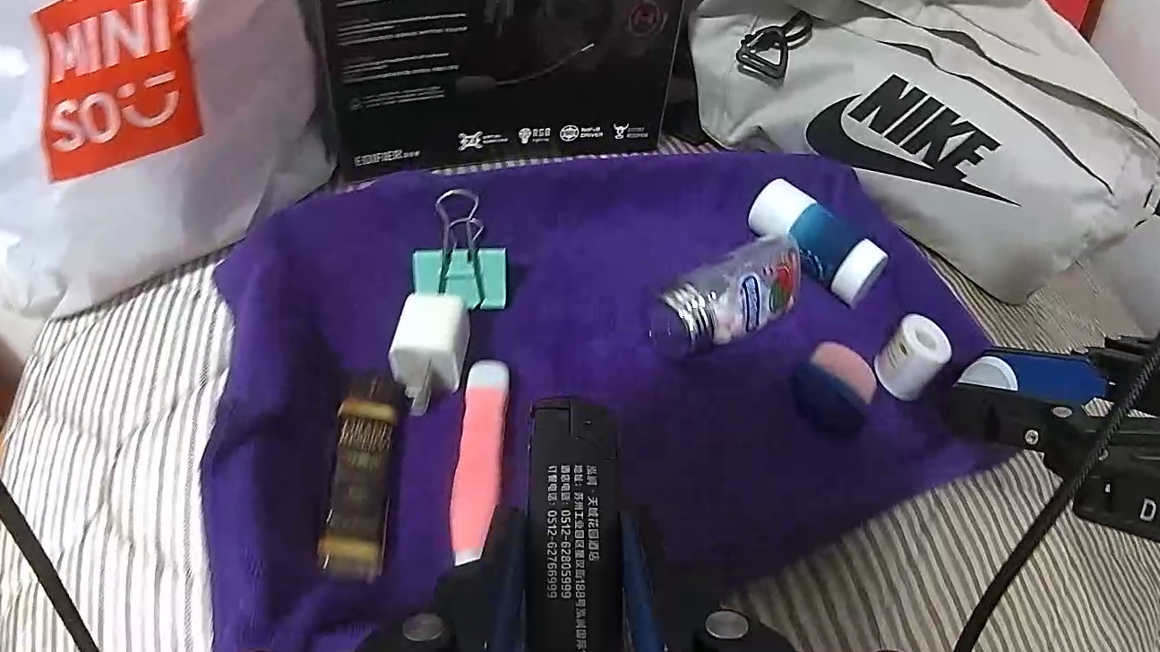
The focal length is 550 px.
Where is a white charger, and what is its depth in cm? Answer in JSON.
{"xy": [428, 342], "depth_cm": 20.0}
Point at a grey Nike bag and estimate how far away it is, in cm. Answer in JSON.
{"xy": [930, 118], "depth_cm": 25.3}
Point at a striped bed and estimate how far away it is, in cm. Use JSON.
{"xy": [894, 620], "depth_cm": 17.5}
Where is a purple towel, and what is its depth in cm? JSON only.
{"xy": [625, 333], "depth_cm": 24.4}
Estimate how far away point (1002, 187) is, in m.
0.248
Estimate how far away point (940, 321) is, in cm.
24.4
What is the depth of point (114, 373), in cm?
21.3
